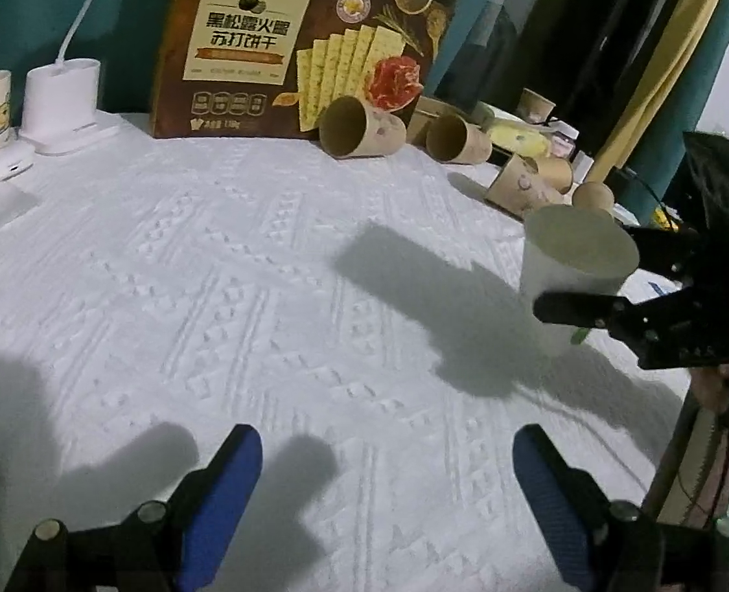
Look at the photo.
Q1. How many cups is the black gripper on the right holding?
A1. One

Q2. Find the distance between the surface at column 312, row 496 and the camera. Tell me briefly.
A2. About 15.0 cm.

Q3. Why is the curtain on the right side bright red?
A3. It isn't red; it's yellow and teal.

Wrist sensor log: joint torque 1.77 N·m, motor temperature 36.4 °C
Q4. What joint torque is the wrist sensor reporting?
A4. 1.77 N·m

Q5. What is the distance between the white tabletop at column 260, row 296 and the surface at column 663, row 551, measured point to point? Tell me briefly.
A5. ~22.3 cm

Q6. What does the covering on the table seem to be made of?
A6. Textured fabric

